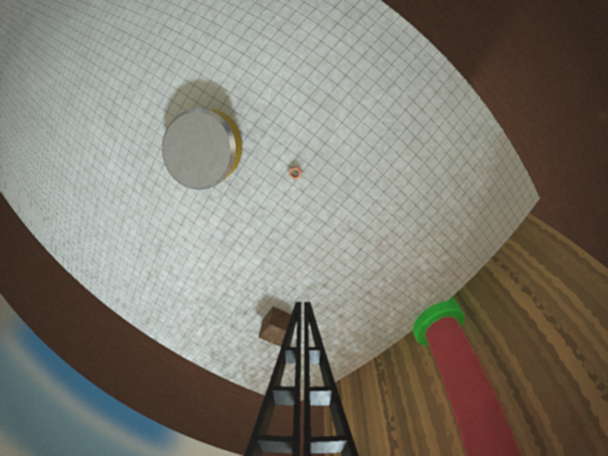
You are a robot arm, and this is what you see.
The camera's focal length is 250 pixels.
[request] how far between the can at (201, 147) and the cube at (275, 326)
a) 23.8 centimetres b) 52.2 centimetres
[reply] a) 23.8 centimetres
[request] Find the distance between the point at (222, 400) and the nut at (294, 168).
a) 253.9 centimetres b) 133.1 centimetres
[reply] a) 253.9 centimetres
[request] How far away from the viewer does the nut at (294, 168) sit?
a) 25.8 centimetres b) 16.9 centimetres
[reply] a) 25.8 centimetres
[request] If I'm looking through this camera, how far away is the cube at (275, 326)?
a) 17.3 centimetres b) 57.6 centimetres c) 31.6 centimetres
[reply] c) 31.6 centimetres
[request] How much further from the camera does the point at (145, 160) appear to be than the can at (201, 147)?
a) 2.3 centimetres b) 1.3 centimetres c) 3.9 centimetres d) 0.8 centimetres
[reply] c) 3.9 centimetres
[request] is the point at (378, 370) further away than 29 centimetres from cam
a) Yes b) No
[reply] a) Yes
